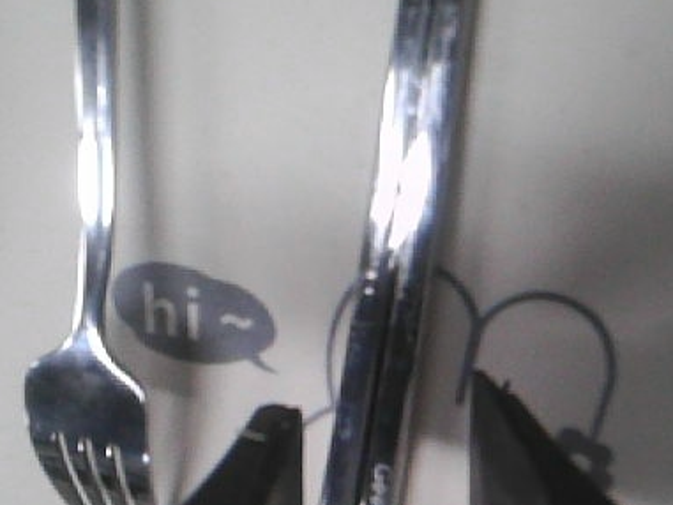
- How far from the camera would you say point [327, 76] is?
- 14 cm.
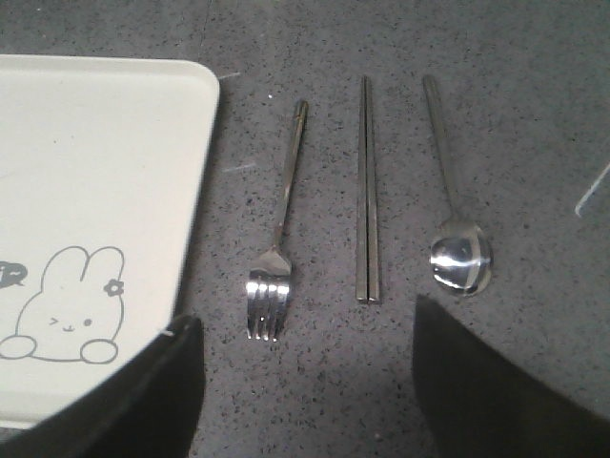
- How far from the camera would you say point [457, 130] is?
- 34 cm.
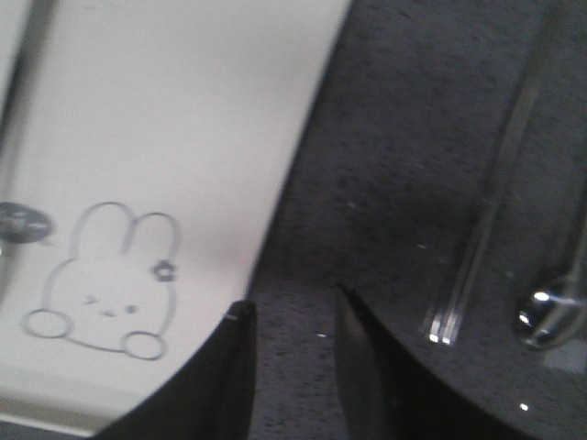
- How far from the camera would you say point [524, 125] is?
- 24 cm.
